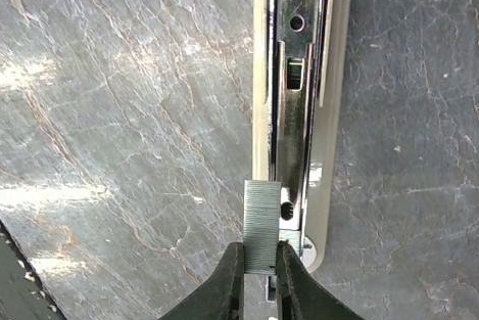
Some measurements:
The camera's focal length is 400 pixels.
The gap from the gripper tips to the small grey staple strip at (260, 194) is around three centimetres.
